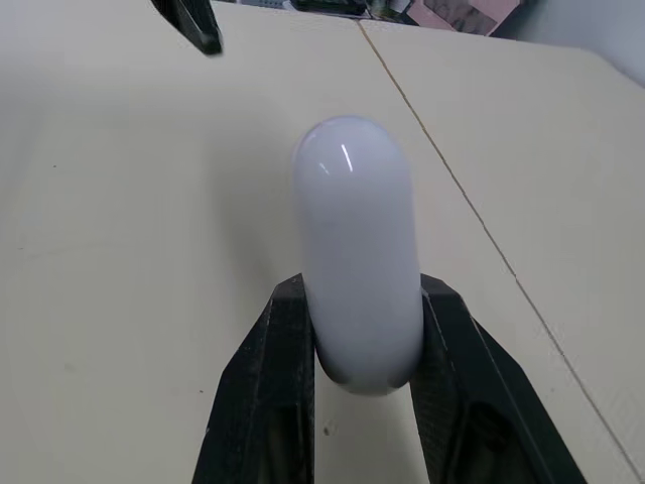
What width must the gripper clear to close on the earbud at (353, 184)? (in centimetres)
2.0
